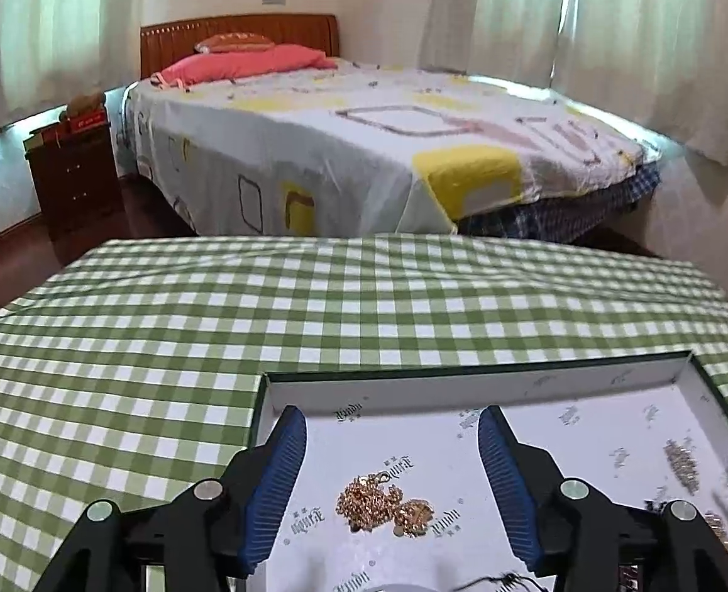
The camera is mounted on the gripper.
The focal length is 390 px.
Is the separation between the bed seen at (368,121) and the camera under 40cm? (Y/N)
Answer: N
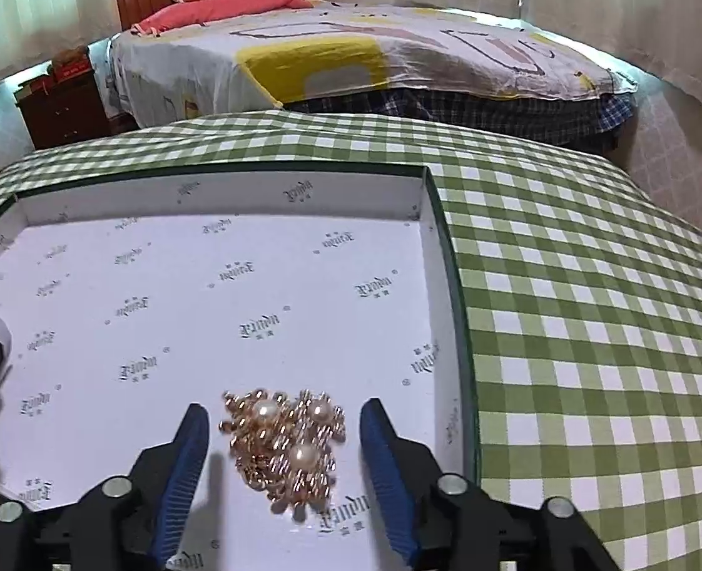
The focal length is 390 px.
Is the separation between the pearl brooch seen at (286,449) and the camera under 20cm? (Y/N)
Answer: Y
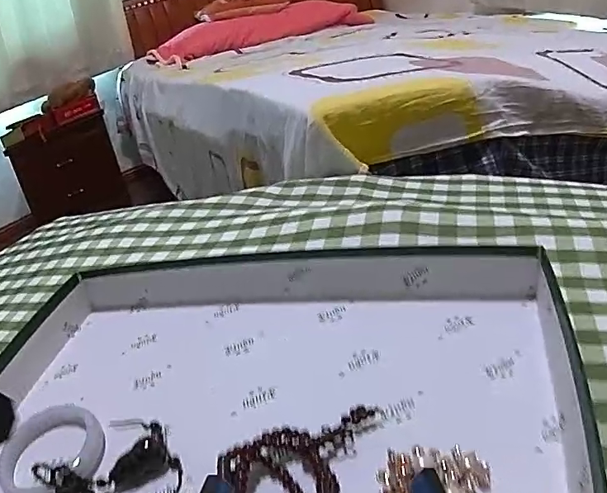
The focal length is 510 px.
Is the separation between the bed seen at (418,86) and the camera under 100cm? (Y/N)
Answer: Y
